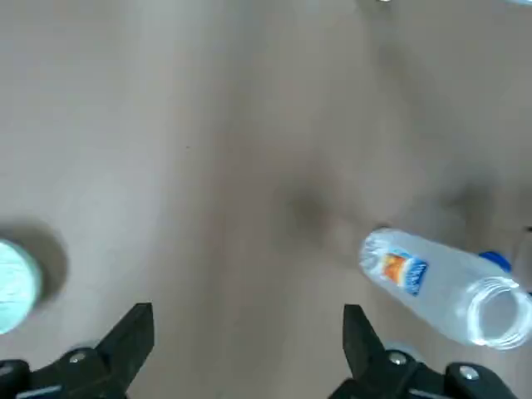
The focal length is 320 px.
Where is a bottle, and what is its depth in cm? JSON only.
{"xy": [459, 291], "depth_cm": 30.6}
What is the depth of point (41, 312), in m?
0.482
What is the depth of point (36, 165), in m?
0.467
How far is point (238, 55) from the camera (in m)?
0.481
